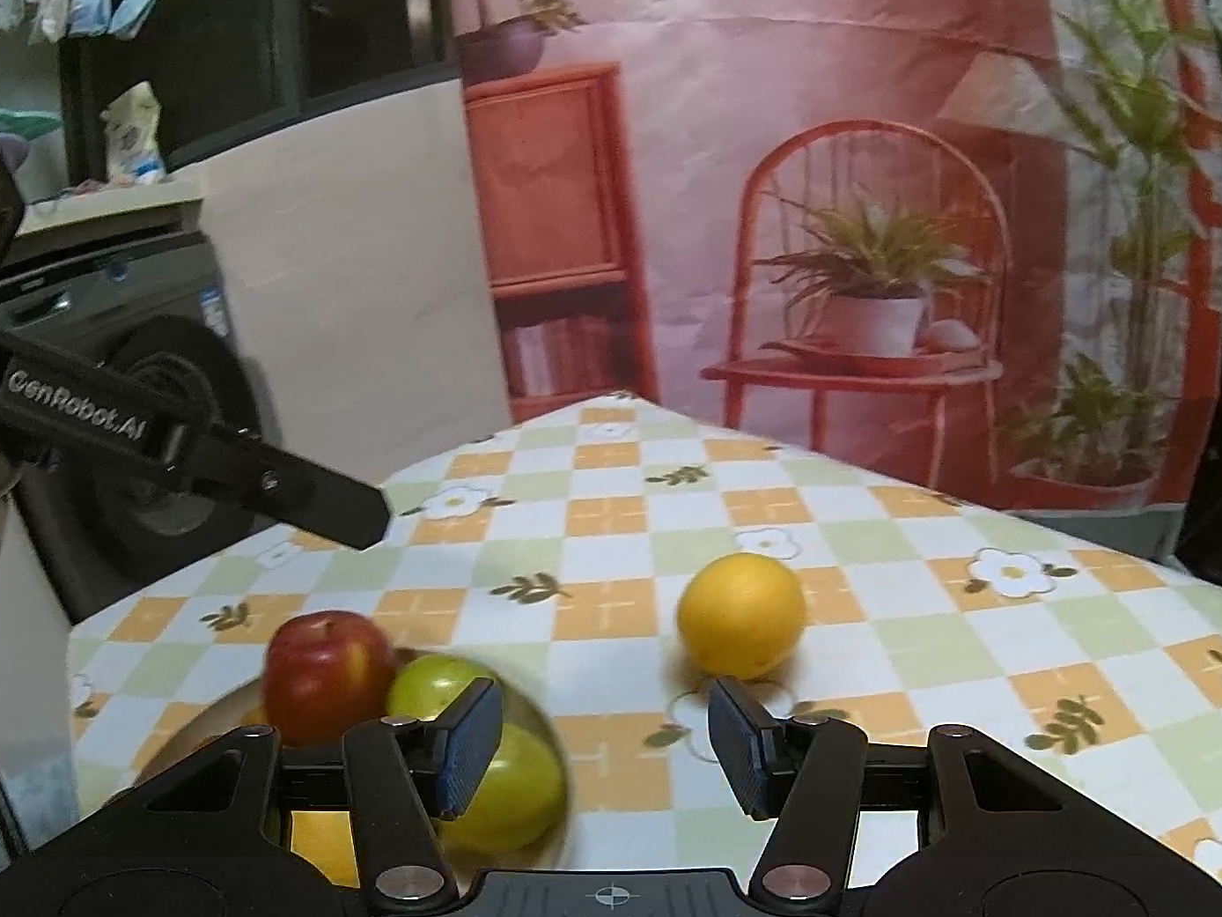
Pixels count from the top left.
> Based on the image, is the lemon at <739, 617> less than 4 inches across? Return a boolean.
True
> Tell me whether the washing machine at <128, 295> needs to go down or up in the image to reach the lemon at <739, 617>.
Down.
> Along the camera's axes, how far is it from the green fruit at <514, 808> to the washing machine at <128, 295> in each of left/right, up/down and forward/back? A rough figure will do.
Left by 30 inches, up by 19 inches, forward by 25 inches.
> In this wrist-camera shot, is the washing machine at <128, 295> to the right or the left of the apple at <328, 665>?
Left.
> With the apple at <328, 665> as the reference, is the lemon at <739, 617> to its left or right in the image?
Right.
> Given the apple at <328, 665>, is the washing machine at <128, 295> down or up from it in the picture?
Up.
> Along the camera's depth axis, is the washing machine at <128, 295> closer or farther than the apple at <328, 665>?
Farther.
> To get the lemon at <739, 617> over to the washing machine at <128, 295>, would it have to move closer to the camera or farther from the camera?
Farther.
